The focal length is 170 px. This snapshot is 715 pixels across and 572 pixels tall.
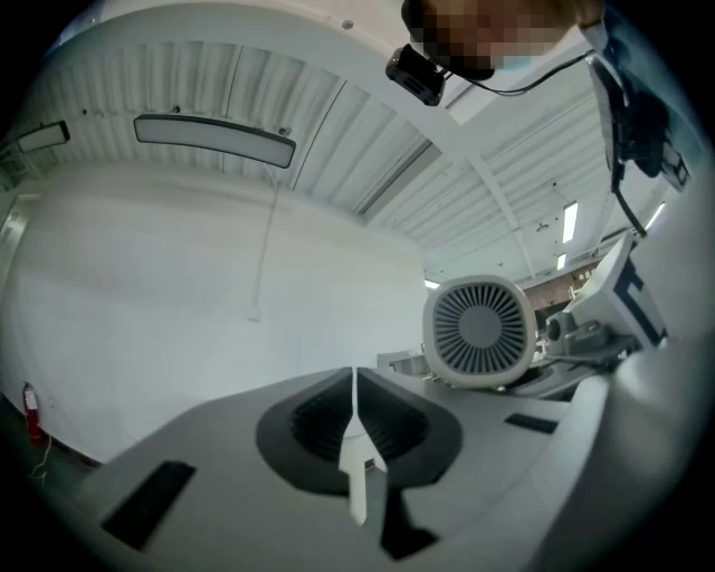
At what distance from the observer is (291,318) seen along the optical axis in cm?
114.1

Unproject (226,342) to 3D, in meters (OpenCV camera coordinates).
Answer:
(-0.819, 0.348, 0.868)

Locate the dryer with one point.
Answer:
(479,330)

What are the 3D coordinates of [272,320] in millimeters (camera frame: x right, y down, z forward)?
(-584, 228, 1068)

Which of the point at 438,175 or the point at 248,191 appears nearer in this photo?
the point at 248,191

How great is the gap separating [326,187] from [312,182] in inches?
5.84

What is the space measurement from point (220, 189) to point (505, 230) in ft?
12.29

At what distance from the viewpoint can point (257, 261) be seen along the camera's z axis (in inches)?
44.31

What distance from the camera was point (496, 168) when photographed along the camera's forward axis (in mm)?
1179

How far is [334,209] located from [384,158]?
28.50 inches

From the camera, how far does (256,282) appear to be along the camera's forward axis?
42.70 inches

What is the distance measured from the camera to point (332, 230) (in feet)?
5.23

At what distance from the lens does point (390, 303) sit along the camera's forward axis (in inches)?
67.50

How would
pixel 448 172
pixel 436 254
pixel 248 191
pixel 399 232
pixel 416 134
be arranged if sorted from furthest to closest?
1. pixel 436 254
2. pixel 399 232
3. pixel 448 172
4. pixel 248 191
5. pixel 416 134

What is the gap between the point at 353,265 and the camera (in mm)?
1605

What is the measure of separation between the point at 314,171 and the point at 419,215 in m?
1.32

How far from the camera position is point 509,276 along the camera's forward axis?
12.232 feet

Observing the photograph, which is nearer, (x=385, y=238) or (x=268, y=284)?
(x=268, y=284)
